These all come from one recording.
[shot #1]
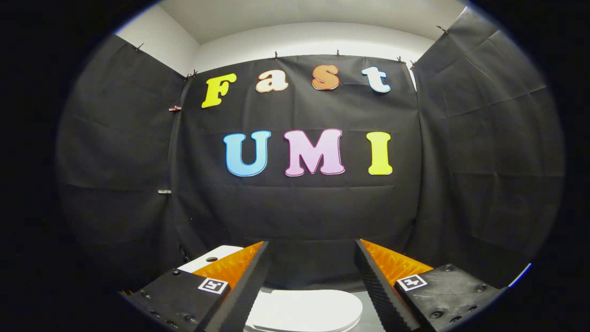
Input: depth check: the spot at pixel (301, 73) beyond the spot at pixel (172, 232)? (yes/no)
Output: yes
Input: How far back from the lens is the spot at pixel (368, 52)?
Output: Maybe 133.5 centimeters.
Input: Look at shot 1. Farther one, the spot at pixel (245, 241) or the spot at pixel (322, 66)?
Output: The spot at pixel (322, 66) is the more distant one.
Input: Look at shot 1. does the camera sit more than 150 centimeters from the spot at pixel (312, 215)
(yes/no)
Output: no
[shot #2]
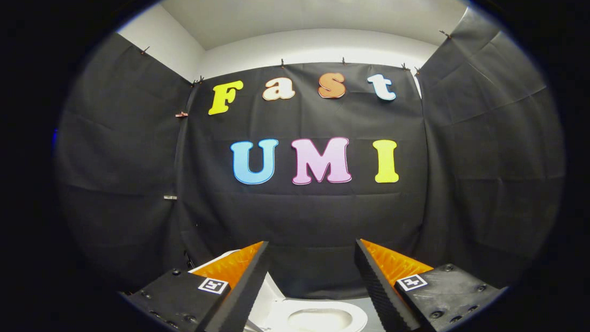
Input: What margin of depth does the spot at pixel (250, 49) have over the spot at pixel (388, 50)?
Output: My estimate is 36.1 centimeters.
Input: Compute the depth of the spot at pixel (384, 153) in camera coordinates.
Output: Depth: 103.3 centimeters.
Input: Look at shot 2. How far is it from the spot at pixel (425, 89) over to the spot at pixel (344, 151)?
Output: Estimated: 102.0 centimeters.
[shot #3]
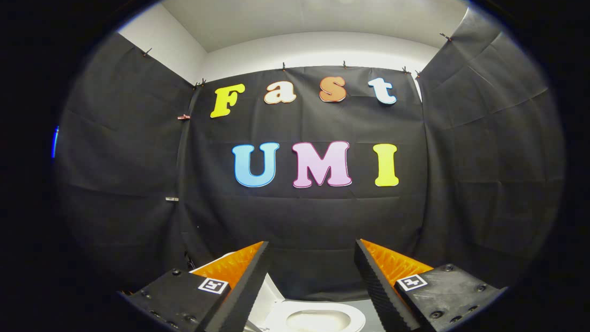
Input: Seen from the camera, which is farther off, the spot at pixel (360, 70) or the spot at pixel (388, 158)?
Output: The spot at pixel (360, 70) lies farther out.
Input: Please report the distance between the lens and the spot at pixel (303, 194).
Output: Close to 105.5 centimeters.
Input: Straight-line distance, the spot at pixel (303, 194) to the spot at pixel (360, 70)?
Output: About 140.3 centimeters apart.
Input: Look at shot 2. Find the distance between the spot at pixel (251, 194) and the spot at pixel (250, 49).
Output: The distance is about 209.8 centimeters.
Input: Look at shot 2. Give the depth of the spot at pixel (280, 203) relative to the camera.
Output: Somewhere near 104.6 centimeters.
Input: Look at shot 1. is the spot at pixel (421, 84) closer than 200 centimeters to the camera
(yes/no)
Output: yes
